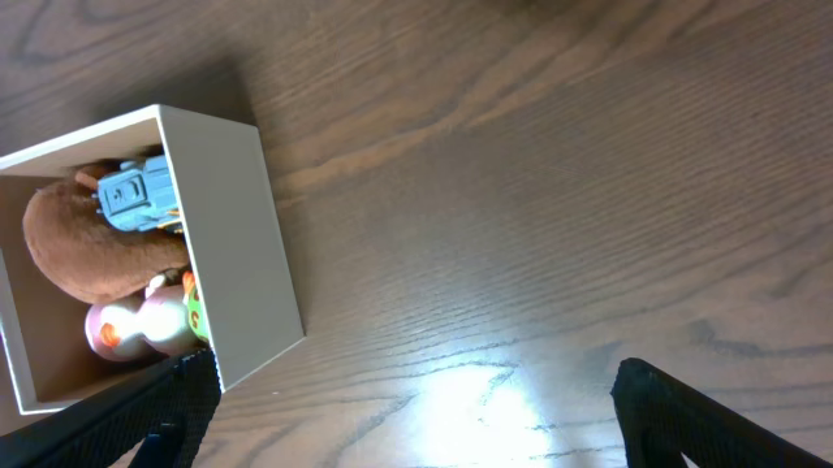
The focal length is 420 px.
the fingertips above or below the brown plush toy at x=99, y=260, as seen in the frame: Below.
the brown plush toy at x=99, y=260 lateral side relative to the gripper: Left.
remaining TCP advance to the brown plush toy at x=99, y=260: 20.6 centimetres.
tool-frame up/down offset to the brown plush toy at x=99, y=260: 8.0 centimetres down.
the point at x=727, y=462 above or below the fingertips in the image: Below.
